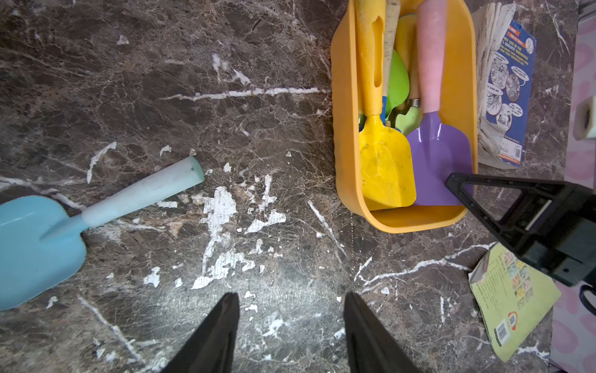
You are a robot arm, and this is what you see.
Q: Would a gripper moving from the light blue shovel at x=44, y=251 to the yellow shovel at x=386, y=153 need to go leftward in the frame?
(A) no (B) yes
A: (A)
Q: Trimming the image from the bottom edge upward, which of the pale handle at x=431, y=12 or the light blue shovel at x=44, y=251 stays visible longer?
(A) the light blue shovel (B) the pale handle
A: (B)
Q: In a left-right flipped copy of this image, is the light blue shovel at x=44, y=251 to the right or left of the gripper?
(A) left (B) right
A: (B)
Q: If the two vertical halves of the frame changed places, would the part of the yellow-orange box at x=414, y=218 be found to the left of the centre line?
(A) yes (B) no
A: (A)
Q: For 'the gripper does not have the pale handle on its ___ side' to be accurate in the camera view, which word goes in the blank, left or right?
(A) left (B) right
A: (A)
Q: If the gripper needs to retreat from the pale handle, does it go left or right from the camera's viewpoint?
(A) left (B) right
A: (A)
